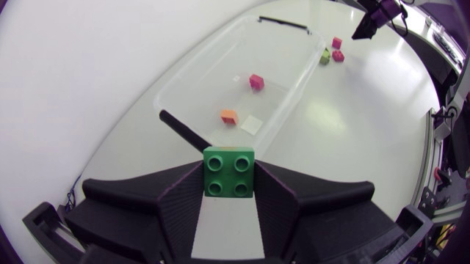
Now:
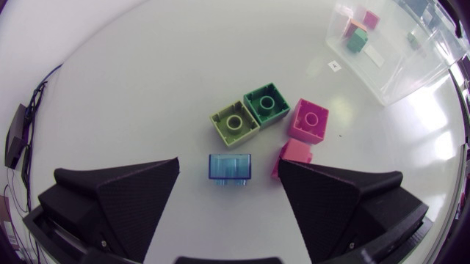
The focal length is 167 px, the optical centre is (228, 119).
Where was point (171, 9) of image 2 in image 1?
[130, 137]
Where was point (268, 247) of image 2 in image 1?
[194, 251]
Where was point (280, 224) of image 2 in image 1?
[195, 241]
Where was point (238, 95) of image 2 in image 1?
hidden
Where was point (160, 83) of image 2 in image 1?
hidden
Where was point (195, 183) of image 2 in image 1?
hidden
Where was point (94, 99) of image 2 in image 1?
hidden
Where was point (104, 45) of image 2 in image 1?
[104, 165]
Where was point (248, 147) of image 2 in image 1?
hidden
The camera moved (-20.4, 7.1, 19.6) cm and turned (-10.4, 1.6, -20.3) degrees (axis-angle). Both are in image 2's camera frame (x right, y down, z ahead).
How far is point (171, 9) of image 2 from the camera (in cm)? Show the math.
Match in image 1: (130, 137)
Lens distortion: too large to triangulate
Estimated depth ≈ 25.6 cm
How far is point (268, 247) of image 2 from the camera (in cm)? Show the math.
Match in image 1: (194, 251)
Lens distortion: too large to triangulate
Estimated depth ≈ 11.6 cm
